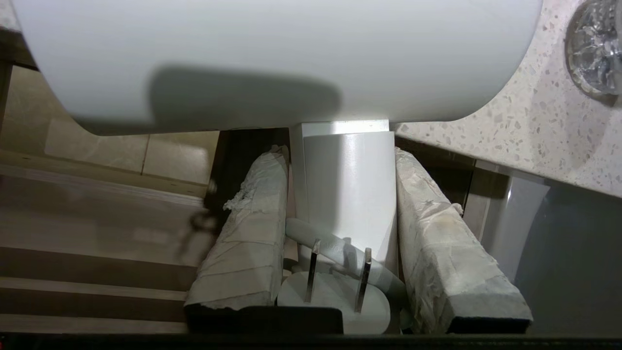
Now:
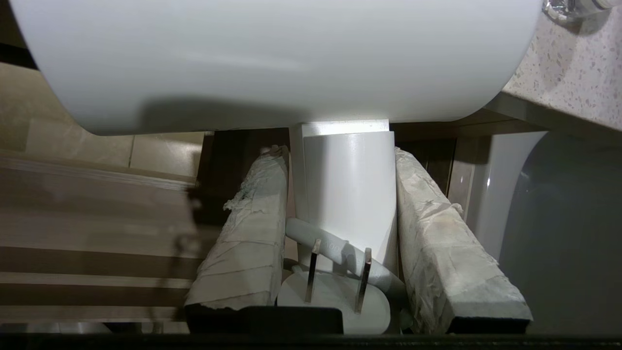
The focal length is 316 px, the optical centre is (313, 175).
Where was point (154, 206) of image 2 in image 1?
[164, 214]
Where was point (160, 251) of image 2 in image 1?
[168, 258]
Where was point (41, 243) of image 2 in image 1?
[55, 246]
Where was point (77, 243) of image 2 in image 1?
[89, 247]
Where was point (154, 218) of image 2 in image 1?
[164, 226]
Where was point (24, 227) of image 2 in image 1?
[40, 230]
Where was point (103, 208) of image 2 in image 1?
[115, 215]
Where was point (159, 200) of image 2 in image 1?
[170, 208]
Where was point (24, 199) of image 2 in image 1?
[40, 203]
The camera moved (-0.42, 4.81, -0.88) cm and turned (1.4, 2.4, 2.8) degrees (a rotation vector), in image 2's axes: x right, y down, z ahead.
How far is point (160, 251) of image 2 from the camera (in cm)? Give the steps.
In image 1: (168, 258)
Lens distortion: small
With the camera's turn undone = (168, 258) rotated by (-1.4, -2.4, -2.8) degrees = (155, 276)
Shift in y = 276 − 251 = 25 px
Pixels from centre = 276 − 175 = 101 px
Depth = (focal length × move down − pixels from centre × move ahead) / shift = (316 × 4.81 − 101 × (-0.88)) / 25 = (1519.96 − (-88.88)) / 25 = 1608.84 / 25 = 64.4 cm
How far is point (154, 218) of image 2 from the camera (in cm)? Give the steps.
In image 1: (164, 226)
Lens distortion: small
With the camera's turn undone = (164, 226) rotated by (-1.4, -2.4, -2.8) degrees = (150, 243)
Shift in y = 243 − 218 = 25 px
Pixels from centre = 243 − 175 = 68 px
Depth = (focal length × move down − pixels from centre × move ahead) / shift = (316 × 4.81 − 68 × (-0.88)) / 25 = (1519.96 − (-59.84)) / 25 = 1579.8 / 25 = 63.2 cm
